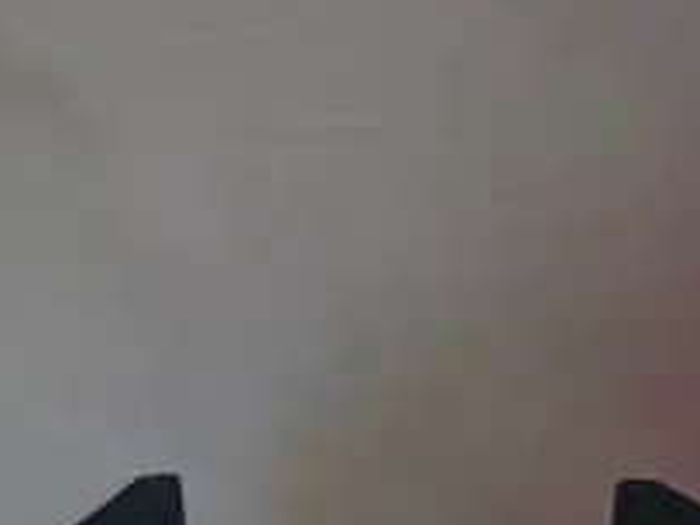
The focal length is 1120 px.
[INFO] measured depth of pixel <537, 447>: 15.8 cm
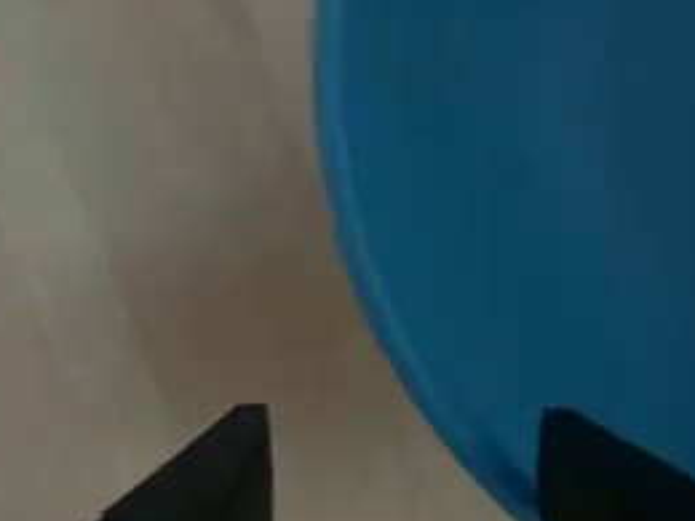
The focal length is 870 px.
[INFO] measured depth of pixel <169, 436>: 16.4 cm
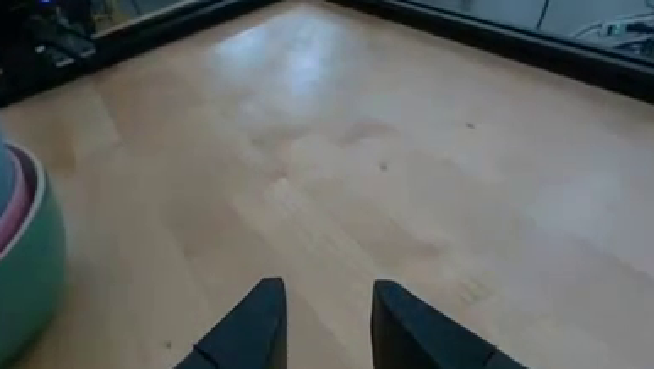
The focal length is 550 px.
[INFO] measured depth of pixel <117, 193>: 39.1 cm
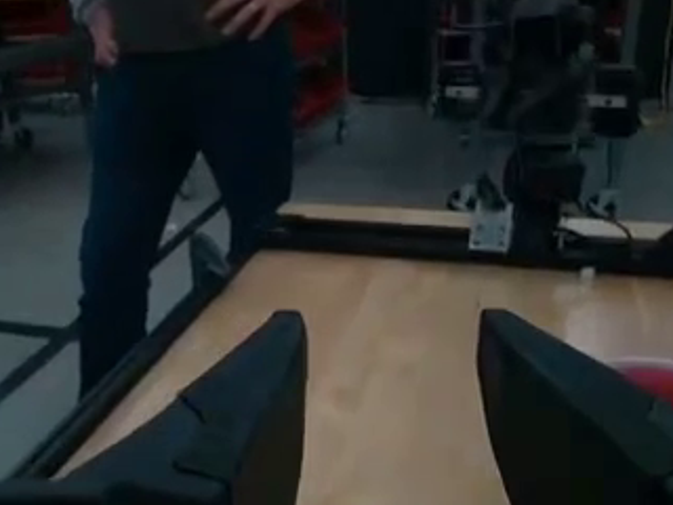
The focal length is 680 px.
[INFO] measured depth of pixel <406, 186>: 346.3 cm
